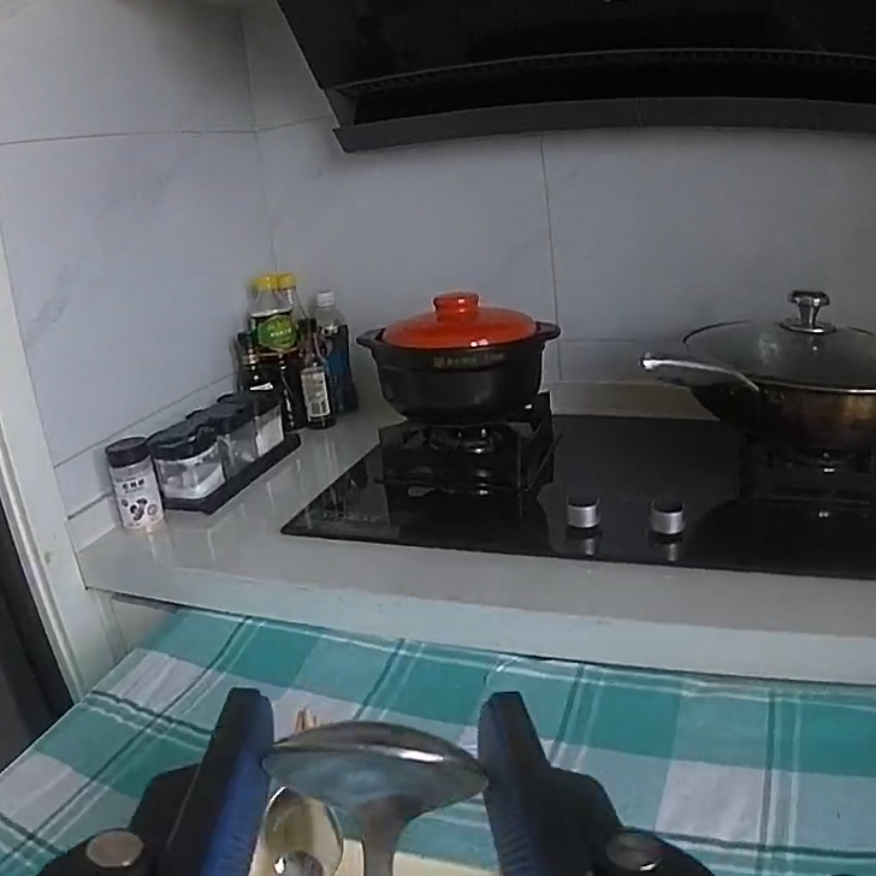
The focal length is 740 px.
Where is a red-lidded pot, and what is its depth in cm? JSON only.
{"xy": [461, 361], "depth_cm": 82.1}
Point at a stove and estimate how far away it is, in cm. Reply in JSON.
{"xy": [549, 486], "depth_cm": 85.7}
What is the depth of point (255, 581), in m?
0.757
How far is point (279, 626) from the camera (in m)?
0.761
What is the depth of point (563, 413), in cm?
109.8
